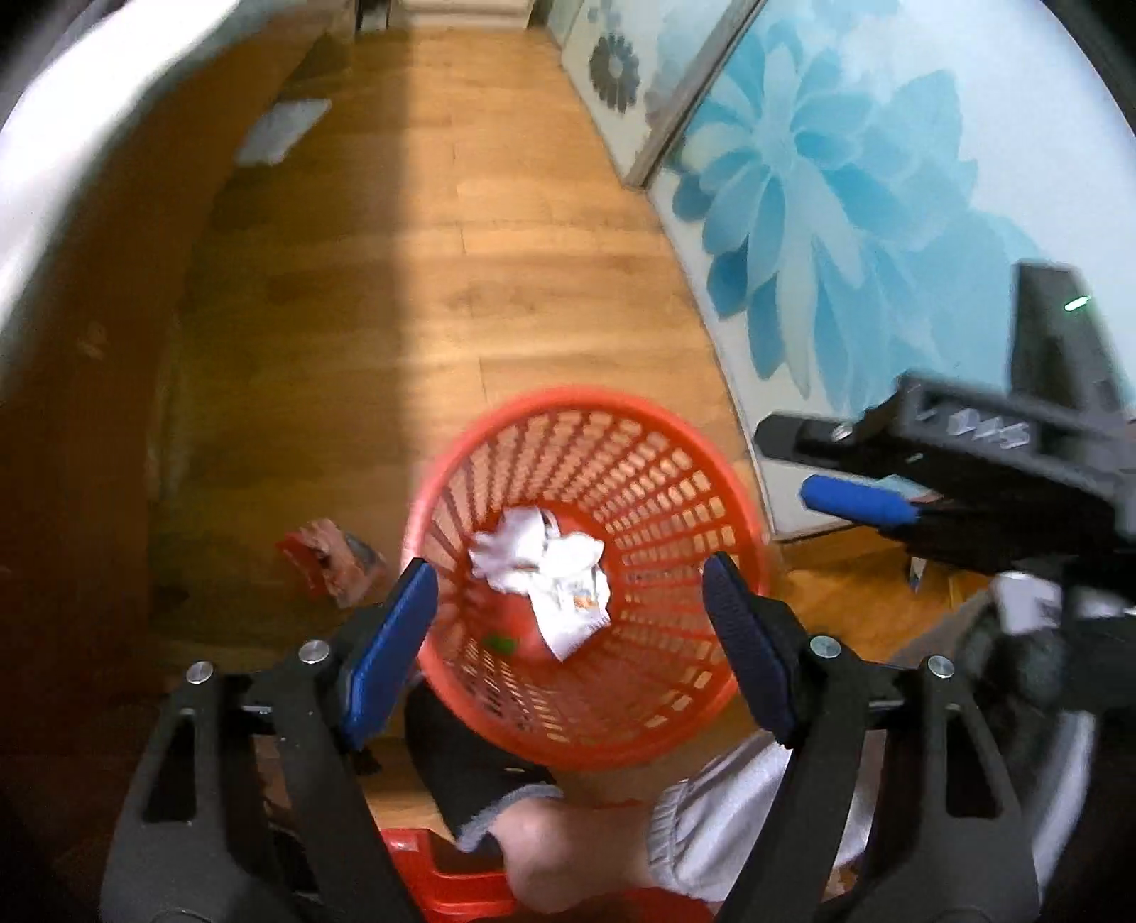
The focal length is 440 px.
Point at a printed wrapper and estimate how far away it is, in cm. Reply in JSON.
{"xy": [546, 569], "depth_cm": 47.7}
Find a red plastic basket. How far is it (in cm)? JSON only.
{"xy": [640, 454], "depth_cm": 37.0}
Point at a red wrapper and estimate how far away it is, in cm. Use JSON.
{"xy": [323, 561], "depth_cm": 39.7}
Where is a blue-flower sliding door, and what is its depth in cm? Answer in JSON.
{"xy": [853, 178], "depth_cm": 36.0}
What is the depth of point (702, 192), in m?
0.63
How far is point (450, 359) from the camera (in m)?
0.56
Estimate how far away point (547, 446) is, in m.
0.37
